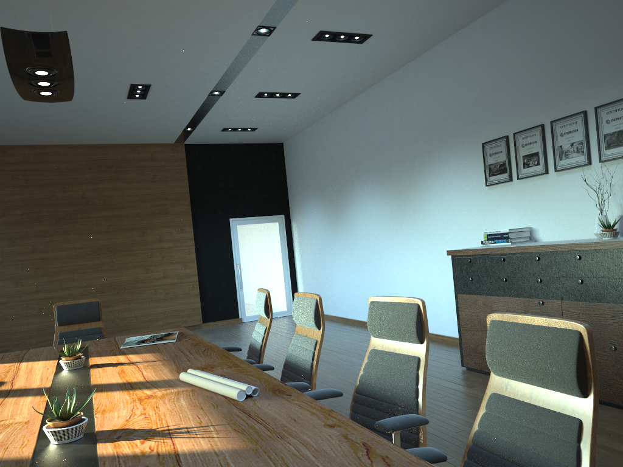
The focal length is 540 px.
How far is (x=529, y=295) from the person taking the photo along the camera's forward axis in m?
4.62

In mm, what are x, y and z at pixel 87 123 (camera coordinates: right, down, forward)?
(-3549, -2148, 8555)

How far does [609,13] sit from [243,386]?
4403 millimetres

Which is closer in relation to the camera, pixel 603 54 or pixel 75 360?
pixel 75 360

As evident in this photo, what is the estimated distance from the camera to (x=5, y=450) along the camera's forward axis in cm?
185

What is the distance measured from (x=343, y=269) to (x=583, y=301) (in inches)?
221

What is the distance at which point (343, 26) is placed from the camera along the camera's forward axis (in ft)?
18.9

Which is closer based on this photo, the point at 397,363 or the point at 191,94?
the point at 397,363

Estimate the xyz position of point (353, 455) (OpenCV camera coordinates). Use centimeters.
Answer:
(12, 55, 151)

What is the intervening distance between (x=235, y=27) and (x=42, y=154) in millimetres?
5849

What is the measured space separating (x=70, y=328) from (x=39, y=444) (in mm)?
3190

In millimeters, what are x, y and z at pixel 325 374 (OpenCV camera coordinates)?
(150, 1271, 5910)

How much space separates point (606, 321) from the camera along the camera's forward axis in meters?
3.96

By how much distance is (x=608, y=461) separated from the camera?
311 cm

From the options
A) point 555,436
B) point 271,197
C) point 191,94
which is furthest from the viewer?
point 271,197

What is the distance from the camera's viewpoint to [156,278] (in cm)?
1042

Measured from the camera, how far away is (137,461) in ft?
5.32

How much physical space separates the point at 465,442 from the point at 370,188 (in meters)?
5.32

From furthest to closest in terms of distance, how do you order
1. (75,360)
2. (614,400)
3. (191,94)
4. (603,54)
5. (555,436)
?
(191,94) → (603,54) → (614,400) → (75,360) → (555,436)

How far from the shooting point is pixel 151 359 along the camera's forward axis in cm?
334

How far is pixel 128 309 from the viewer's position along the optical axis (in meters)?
10.2

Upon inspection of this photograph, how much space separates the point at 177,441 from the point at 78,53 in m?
5.32

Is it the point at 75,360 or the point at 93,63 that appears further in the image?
the point at 93,63
